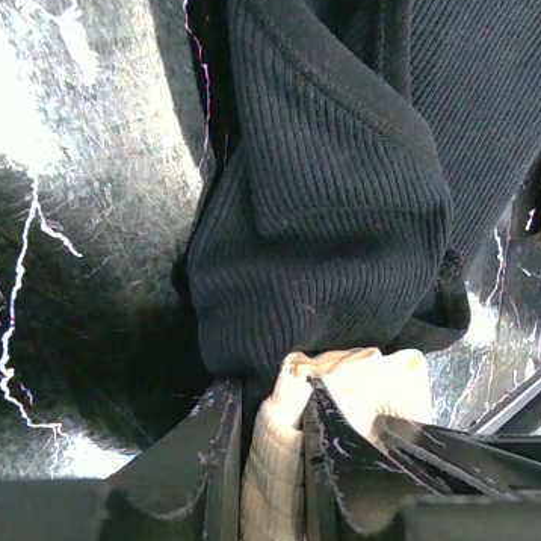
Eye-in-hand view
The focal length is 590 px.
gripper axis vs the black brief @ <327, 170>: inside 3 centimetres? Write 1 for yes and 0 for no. 0
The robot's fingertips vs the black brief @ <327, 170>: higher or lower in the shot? lower
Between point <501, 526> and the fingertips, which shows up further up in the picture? the fingertips
